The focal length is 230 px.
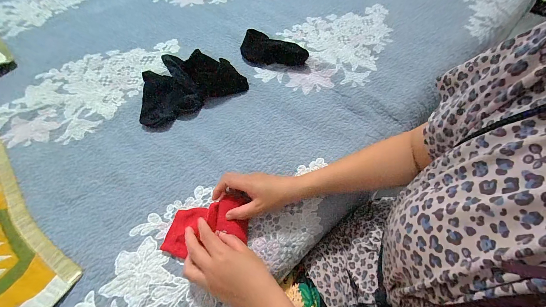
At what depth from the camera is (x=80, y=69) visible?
53.6cm

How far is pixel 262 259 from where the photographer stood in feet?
1.142

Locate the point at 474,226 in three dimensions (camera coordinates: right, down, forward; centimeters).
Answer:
(14.3, 5.2, 16.5)

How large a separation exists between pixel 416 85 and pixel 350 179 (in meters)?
0.286

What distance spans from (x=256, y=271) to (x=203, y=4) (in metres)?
0.717

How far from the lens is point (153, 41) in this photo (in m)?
0.591

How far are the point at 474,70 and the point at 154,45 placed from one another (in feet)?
2.105

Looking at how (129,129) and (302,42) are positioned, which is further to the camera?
(302,42)

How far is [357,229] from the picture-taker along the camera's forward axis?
0.420 metres

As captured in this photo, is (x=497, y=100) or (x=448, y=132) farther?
(x=448, y=132)

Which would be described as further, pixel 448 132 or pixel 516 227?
pixel 448 132

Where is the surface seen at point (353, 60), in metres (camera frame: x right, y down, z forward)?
(0.187, -0.216, 0.543)

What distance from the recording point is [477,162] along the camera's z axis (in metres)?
0.179

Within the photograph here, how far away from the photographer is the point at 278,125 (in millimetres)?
468

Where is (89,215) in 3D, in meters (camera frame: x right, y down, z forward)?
(-0.295, 0.100, 0.376)

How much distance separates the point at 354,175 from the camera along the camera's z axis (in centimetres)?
35.9

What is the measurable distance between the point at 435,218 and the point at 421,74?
0.419 metres

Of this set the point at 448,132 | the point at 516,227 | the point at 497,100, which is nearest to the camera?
the point at 516,227

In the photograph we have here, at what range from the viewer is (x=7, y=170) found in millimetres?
405

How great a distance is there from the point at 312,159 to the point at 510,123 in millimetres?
277

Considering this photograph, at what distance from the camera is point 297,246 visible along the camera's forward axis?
0.368 m

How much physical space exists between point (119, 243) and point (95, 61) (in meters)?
0.445

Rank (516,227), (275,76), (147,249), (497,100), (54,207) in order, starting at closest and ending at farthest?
(516,227) → (497,100) → (147,249) → (54,207) → (275,76)
